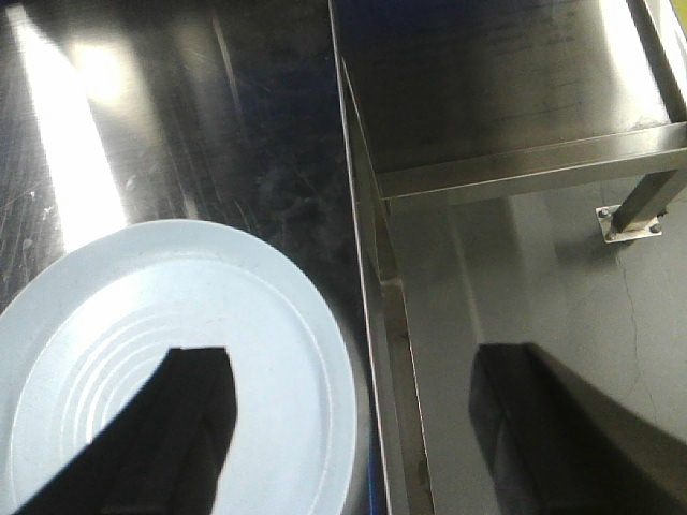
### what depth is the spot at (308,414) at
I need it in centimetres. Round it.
~23cm.

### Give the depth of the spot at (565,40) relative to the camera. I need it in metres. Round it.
~0.78m.

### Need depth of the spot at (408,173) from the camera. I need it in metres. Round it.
~0.73m.

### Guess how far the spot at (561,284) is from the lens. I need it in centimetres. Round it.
~101cm.

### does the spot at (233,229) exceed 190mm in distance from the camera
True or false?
True.

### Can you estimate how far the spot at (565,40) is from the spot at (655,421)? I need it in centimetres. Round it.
~64cm.

